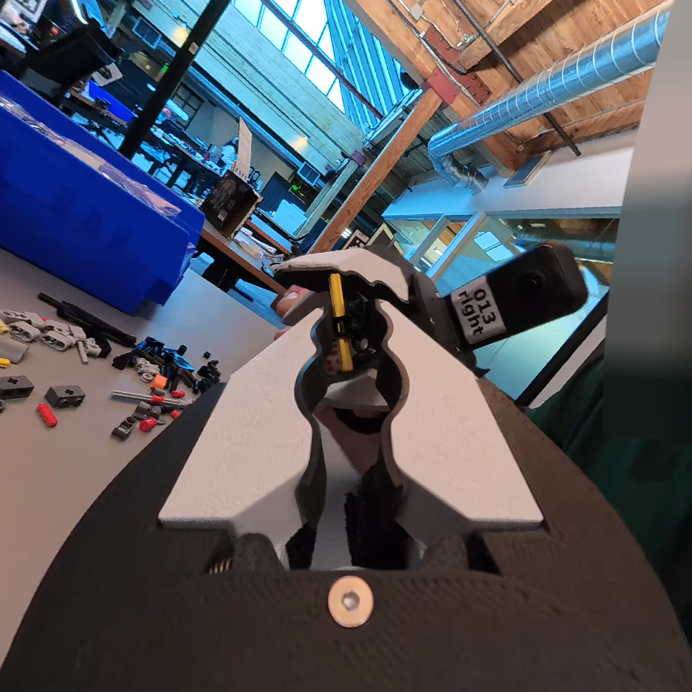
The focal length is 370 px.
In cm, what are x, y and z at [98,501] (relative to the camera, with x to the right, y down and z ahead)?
(-4.4, 2.8, 6.7)

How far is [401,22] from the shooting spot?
361.6 cm

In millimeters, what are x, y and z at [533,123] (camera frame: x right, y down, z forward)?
(1969, -2325, 3815)

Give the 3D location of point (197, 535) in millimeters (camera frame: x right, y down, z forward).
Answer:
(-24, 31, 61)

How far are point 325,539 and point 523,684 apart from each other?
26.1 centimetres

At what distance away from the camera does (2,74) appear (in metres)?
0.411

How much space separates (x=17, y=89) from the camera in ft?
1.375

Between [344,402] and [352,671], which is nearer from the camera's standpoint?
[352,671]

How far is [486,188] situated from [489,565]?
515.6 centimetres

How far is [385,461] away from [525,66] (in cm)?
463.4

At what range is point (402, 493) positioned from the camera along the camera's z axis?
69 mm

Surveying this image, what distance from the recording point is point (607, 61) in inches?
77.20

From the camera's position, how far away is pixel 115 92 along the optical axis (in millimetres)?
4553

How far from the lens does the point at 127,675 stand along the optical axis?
0.142ft

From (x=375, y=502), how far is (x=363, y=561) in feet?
0.155

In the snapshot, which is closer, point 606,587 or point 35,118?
point 606,587

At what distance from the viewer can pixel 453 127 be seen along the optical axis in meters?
3.775

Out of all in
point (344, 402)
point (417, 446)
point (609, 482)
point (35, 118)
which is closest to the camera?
point (417, 446)

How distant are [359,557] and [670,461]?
9.94 inches

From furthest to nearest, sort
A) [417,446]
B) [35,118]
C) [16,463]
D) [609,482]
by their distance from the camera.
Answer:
[35,118]
[609,482]
[16,463]
[417,446]

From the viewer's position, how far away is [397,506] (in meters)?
0.071

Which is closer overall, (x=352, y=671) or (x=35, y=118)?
(x=352, y=671)
